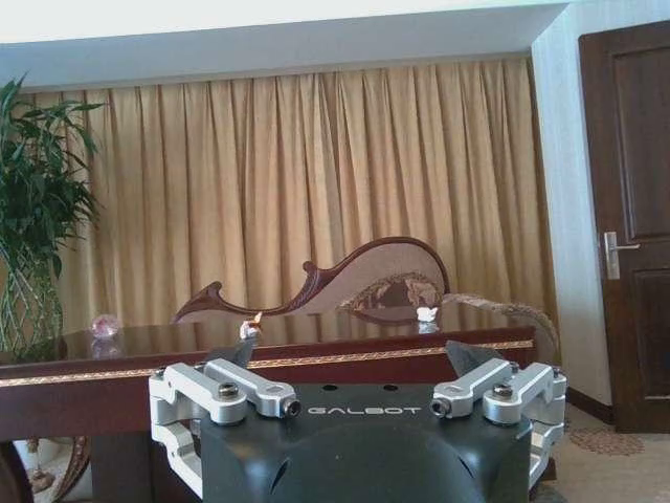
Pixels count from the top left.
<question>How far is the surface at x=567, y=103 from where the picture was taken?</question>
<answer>Roughly 228 centimeters</answer>
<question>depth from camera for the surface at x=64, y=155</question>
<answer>Roughly 261 centimeters</answer>
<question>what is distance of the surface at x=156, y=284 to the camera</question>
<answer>Roughly 294 centimeters</answer>
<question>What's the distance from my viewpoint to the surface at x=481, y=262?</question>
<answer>Roughly 300 centimeters</answer>
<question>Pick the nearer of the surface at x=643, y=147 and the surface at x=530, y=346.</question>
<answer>The surface at x=530, y=346</answer>
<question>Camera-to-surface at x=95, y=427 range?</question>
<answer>Roughly 81 centimeters</answer>
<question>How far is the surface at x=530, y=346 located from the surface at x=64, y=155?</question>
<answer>Roughly 289 centimeters</answer>
